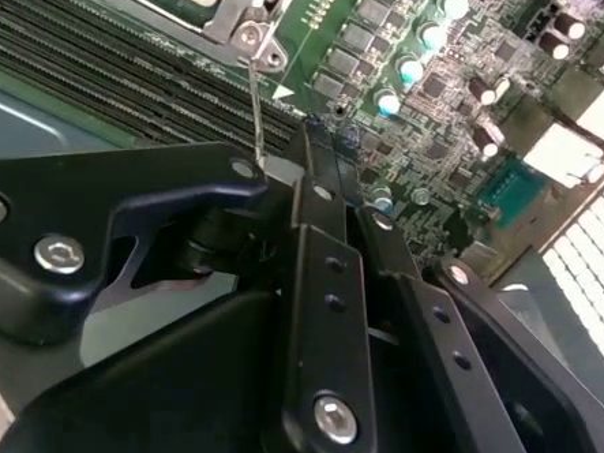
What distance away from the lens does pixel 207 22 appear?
184 mm

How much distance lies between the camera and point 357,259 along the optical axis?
0.099 metres

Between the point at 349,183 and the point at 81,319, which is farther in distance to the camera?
the point at 349,183

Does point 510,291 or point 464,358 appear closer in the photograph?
point 464,358

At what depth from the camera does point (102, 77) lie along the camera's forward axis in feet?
0.653

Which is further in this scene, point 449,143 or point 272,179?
point 449,143

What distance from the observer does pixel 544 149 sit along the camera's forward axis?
0.187 m

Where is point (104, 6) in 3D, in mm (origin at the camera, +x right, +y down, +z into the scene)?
(-71, -78, 185)

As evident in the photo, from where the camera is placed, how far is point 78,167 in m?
0.087

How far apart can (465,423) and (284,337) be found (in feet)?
0.085

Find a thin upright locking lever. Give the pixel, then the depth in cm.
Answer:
(257,112), 20.3 cm

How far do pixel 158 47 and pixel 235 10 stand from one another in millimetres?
33

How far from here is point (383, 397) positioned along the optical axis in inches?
3.18

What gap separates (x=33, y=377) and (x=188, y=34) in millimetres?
153

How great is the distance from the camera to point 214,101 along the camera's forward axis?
0.205 meters

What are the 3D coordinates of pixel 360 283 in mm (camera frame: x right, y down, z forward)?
(10, 9, 93)

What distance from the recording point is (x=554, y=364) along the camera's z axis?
0.104 meters

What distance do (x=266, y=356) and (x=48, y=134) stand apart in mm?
165
